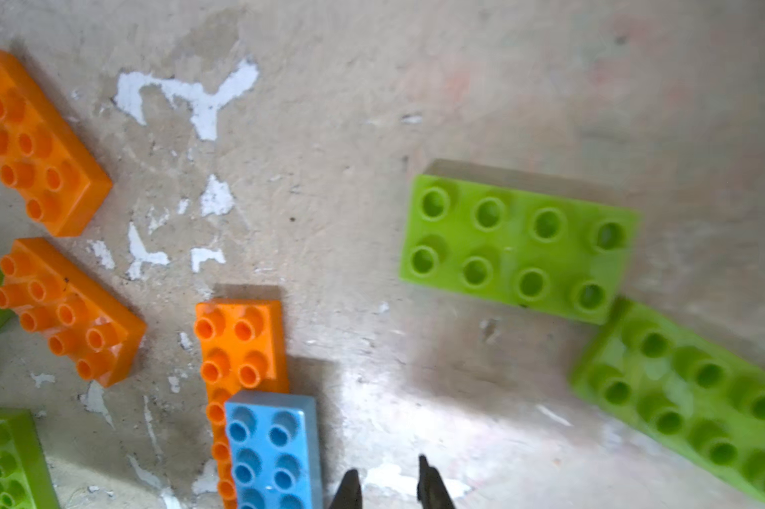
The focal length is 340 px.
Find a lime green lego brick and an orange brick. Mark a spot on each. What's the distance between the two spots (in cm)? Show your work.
Lime green lego brick: pixel (738, 420), depth ≈ 9.8 cm
Orange brick: pixel (22, 133), depth ≈ 12.6 cm
Gap in the image plane ≈ 25.6 cm
Depth gap = 12.6 − 9.8 = 2.8 cm
Straight-line distance = √(gap in the image plane² + depth gap²) = √(25.6² + 2.8²) = 25.8 cm
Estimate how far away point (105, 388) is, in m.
0.163
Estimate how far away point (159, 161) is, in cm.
13.2
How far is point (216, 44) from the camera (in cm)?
11.8
